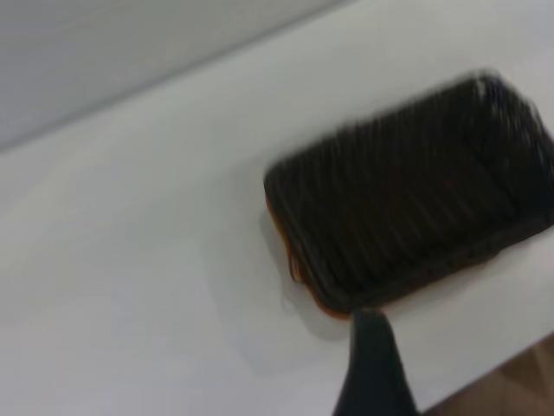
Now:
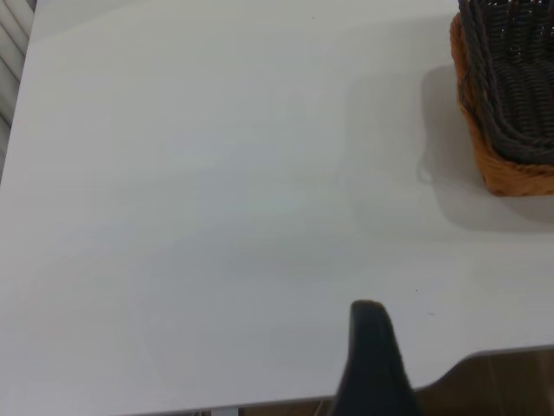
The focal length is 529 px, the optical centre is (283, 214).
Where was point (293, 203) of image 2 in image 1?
[195, 381]
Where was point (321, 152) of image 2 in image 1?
[201, 324]
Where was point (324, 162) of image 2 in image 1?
[206, 332]
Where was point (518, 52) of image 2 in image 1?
[321, 190]
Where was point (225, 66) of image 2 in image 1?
[87, 271]
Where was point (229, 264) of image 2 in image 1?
out of view
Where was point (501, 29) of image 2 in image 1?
[303, 185]
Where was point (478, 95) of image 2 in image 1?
[305, 273]
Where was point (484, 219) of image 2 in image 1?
[344, 334]
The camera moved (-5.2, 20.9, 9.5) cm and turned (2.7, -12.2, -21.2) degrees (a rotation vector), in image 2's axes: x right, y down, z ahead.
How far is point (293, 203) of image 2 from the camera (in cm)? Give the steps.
Same point in image 1: (195, 381)
Lens distortion: small
Corrected for the turn = (195, 381) rotated by (-2.7, 12.2, 21.2) degrees = (247, 381)
Shift in y = 381 - 203 = 178 px
Pixels from centre = 381 - 214 = 167 px
Depth = (focal length * move down - pixels from centre * move ahead) / shift = (529 * 20.9 - 167 * 9.5) / 178 = (11056.1 - 1586.5) / 178 = 9469.6 / 178 = 53.2 cm
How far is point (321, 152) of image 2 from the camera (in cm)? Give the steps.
Same point in image 1: (201, 324)
Lens distortion: small
Corrected for the turn = (201, 324) rotated by (-2.7, 12.2, 21.2) degrees = (273, 331)
Shift in y = 331 - 152 = 179 px
Pixels from centre = 331 - 214 = 117 px
Depth = (focal length * move down - pixels from centre * move ahead) / shift = (529 * 20.9 - 117 * 9.5) / 179 = (11056.1 - 1111.5) / 179 = 9944.6 / 179 = 55.6 cm
